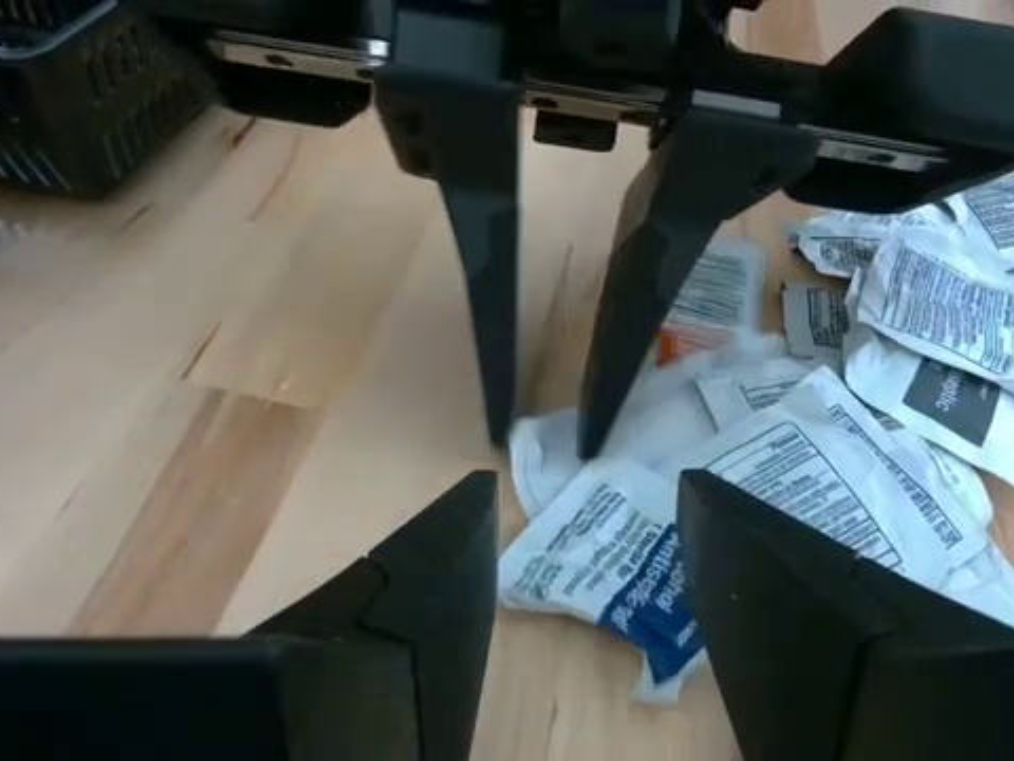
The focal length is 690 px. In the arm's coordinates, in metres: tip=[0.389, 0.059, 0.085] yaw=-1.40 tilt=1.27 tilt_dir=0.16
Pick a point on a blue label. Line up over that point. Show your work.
Blue label: at (645, 614)
Where the gripper would land: (580, 625)
Gap right in the picture: about 0.013 m
Gap up in the picture: about 0.002 m
Picture right, in the arm's axes = (cos(yaw), sin(yaw)) = (cos(-1.40), sin(-1.40)) = (0.170, -0.985)
Picture up, in the arm's axes = (-sin(yaw), cos(yaw)) = (0.985, 0.170)
Move = gap right * picture right + gap up * picture up = 0.013 * (0.170, -0.985) + 0.002 * (0.985, 0.170) = (0.004, -0.012) m
Goal = tip + move = (0.389, 0.059) + (0.004, -0.012) = (0.393, 0.047) m
Length of the move = sqrt(0.004^2 + (-0.012)^2) = 0.013 m
Lined up before moving (within 0.02 m)? 0.013 < 0.02, so yes
